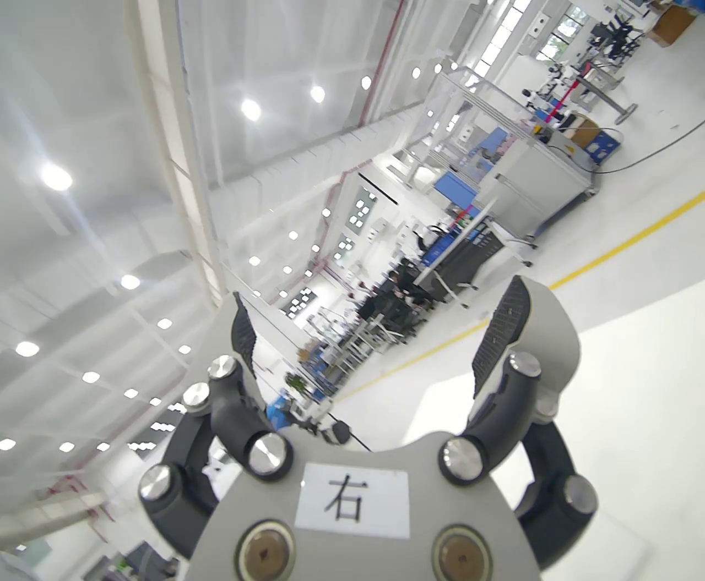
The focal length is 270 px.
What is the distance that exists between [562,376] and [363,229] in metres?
5.53

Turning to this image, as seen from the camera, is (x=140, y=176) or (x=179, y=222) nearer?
(x=140, y=176)

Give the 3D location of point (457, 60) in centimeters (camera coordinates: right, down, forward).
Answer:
(193.7, -418.9, 490.9)

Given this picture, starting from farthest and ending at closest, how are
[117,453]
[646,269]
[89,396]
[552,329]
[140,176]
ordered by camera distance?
[117,453] → [89,396] → [140,176] → [646,269] → [552,329]

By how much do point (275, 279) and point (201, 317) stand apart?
1.60 meters

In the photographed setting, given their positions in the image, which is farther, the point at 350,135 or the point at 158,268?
the point at 350,135

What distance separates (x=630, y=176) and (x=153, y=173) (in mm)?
4528

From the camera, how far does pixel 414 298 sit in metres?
5.01

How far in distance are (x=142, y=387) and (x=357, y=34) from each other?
6.84 metres

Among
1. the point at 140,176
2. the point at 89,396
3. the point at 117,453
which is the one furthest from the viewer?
the point at 117,453

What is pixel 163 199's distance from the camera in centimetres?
291.9

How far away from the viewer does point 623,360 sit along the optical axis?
0.35 metres

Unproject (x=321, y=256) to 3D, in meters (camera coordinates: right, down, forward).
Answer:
(-0.731, -0.438, 5.658)

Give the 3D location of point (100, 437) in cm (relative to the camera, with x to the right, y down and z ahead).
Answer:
(-477.1, 299.4, 437.6)

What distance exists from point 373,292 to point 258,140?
3.24 m

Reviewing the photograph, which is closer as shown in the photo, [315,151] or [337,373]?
[315,151]

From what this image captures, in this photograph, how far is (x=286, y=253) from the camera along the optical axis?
5631 millimetres

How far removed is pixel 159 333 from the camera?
422.0 cm

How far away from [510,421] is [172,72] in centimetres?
286.1

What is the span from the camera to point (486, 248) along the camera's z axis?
300.6 cm

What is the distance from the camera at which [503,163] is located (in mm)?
2859

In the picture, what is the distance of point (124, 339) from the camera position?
3.67 meters

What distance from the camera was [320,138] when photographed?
4.18 metres
